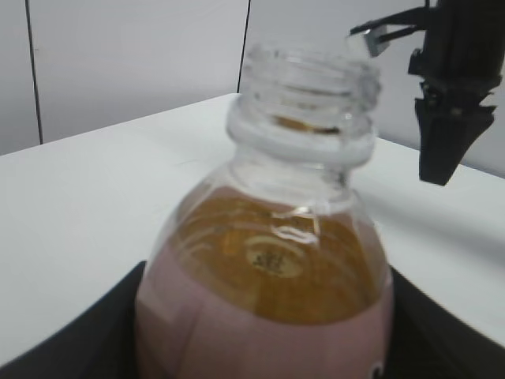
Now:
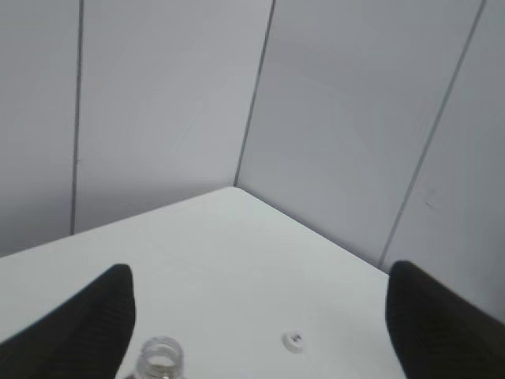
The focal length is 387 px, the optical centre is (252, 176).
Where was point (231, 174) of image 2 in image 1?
[234, 80]
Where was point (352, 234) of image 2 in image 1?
[393, 119]
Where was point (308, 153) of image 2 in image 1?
[328, 27]
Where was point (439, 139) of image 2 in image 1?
out of view
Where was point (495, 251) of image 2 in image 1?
out of view
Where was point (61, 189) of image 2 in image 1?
[18, 88]
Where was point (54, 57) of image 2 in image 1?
out of view
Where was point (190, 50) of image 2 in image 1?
out of view
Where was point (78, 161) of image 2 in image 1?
[34, 47]
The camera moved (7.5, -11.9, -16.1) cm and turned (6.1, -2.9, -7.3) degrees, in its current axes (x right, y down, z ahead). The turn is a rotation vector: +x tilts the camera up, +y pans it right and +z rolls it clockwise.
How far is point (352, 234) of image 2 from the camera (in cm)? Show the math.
Match in image 1: (393, 119)
Lens distortion: small
Without the rotation = (393, 119) rotated by (-6.1, 2.9, 7.3) degrees = (418, 180)
Parallax in x = 418 - 352 = 66 px
Pixels from centre = 418 - 252 = 166 px
Depth = (focal length · move right - pixels from centre · move ahead) / parallax = (387 · 7.5 - 166 · (-16.1)) / 66 = (2902.5 - (-2672.6)) / 66 = 5575.1 / 66 = 84.5 cm
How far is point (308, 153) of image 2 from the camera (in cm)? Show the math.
Match in image 1: (328, 27)
Lens distortion: small
Without the rotation = (328, 27) rotated by (-6.1, 2.9, 7.3) degrees = (361, 83)
Parallax in y = 83 - 153 = -70 px
Pixels from centre = 83 - 176 = -93 px
Depth = (focal length · move down - pixels from centre · move ahead) / parallax = (387 · (-11.9) - (-93) · (-16.1)) / (-70) = (-4605.3 - 1497.3) / (-70) = -6102.6 / (-70) = 87.2 cm
